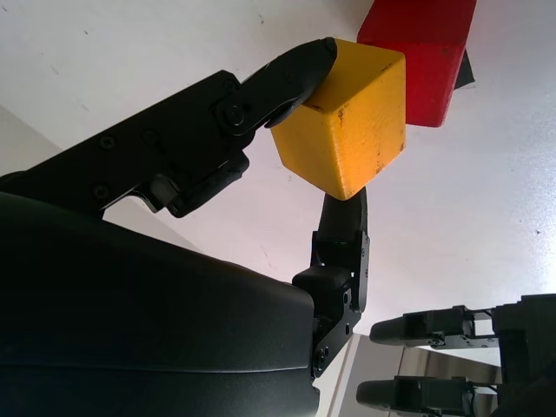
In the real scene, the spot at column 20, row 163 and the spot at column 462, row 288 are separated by 0.68 m, point to point.
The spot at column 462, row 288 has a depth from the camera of 0.42 m.
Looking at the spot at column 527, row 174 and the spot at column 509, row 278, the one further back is the spot at column 509, row 278.
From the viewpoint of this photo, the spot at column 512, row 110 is 0.21 m away.
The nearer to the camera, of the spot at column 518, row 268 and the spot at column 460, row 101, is the spot at column 460, row 101.
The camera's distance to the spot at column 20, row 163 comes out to 0.55 m.
